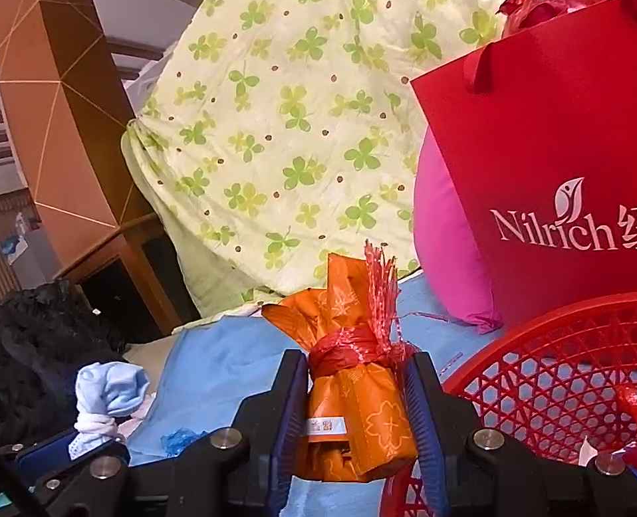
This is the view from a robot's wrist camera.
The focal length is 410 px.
> What's the 3D distance the spot at pixel (15, 205) to the spot at pixel (595, 336)?
558.2 cm
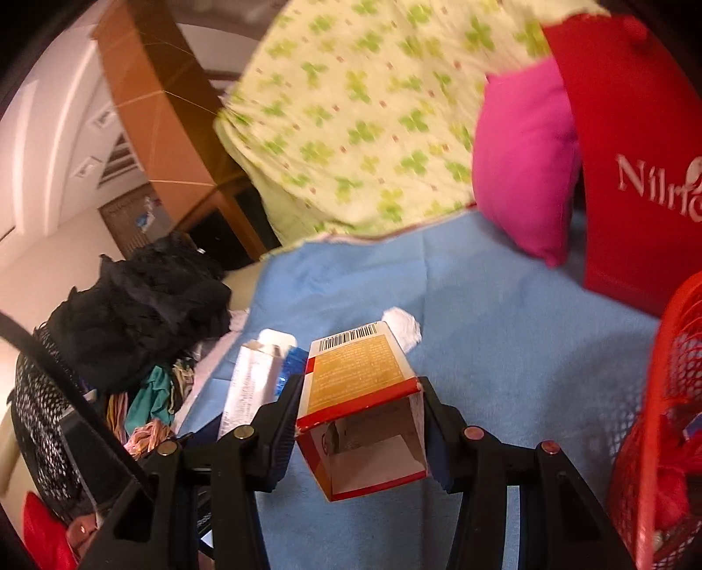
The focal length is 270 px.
> What's the 3D distance the spot at pixel (443, 318) to the spot at pixel (290, 310)?
40.4 cm
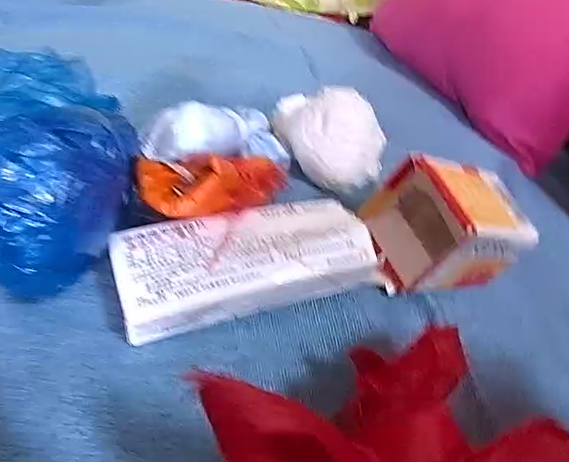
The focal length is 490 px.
> What's the 3D distance the spot at pixel (170, 294) to the spot at pixel (492, 455)?
11.3 cm
